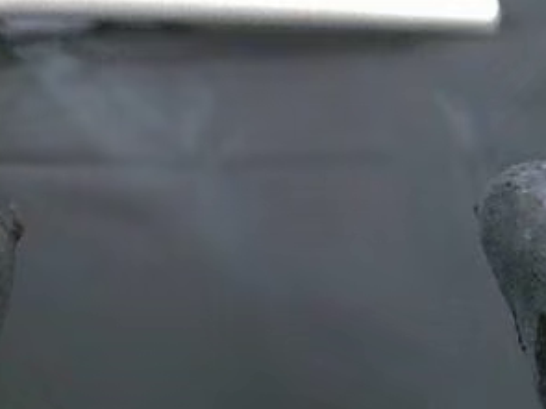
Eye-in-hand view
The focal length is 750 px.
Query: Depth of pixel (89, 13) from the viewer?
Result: 54.8 cm
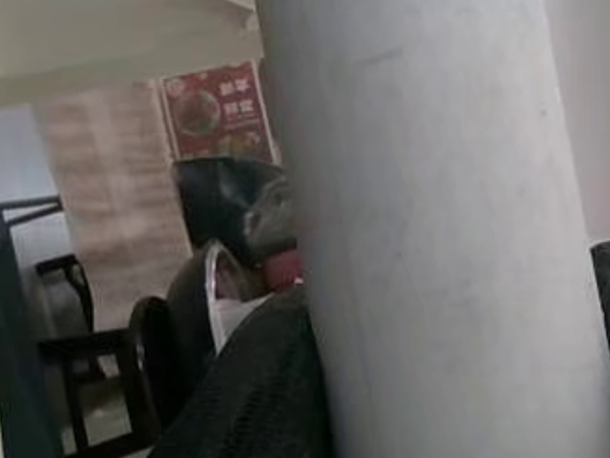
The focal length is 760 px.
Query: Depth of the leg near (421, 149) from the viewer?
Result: 6.8 cm
